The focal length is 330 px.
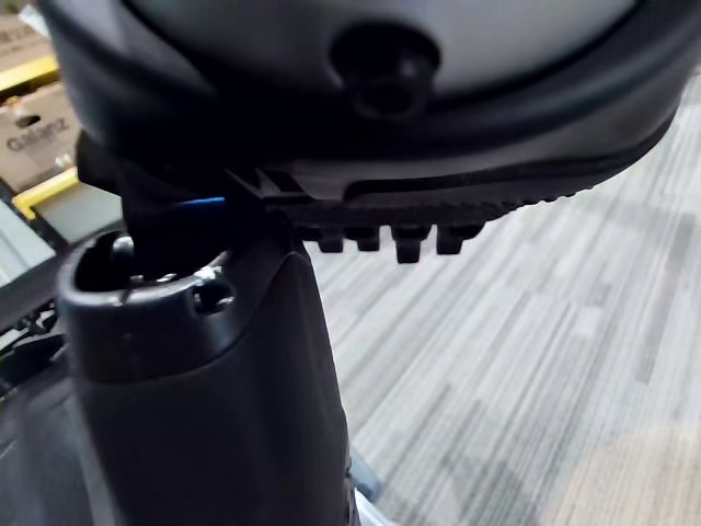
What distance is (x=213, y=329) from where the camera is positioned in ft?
0.156

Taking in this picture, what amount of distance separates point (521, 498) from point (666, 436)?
250 millimetres

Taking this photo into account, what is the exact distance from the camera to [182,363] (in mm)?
46

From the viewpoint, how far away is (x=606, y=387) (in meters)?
0.596

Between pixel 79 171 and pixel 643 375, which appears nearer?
pixel 79 171

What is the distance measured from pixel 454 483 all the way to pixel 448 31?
0.673m

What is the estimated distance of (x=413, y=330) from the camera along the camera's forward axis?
0.815m

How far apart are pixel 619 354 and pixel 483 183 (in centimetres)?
76.3

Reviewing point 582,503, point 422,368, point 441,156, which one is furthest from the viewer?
point 422,368

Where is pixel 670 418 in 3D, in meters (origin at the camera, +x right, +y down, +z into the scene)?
(0.512, 0.245, 0.530)

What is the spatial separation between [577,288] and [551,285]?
5.2cm

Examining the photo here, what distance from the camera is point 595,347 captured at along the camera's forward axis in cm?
65.4

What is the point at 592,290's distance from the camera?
2.424 feet

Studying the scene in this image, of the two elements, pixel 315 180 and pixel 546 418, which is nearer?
pixel 315 180

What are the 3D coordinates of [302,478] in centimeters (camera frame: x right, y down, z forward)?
(-1.1, 4.1, 6.4)

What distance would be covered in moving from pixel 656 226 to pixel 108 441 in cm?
107.2

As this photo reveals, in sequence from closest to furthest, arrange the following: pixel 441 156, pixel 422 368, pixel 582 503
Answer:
1. pixel 441 156
2. pixel 582 503
3. pixel 422 368

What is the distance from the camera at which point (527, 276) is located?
0.811 meters

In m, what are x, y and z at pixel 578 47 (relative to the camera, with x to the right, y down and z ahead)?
(0.032, -0.032, 0.047)

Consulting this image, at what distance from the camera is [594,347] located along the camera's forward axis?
25.79 inches

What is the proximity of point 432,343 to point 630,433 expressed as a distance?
1.226ft

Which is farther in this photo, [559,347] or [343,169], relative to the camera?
[559,347]

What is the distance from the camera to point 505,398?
637 mm
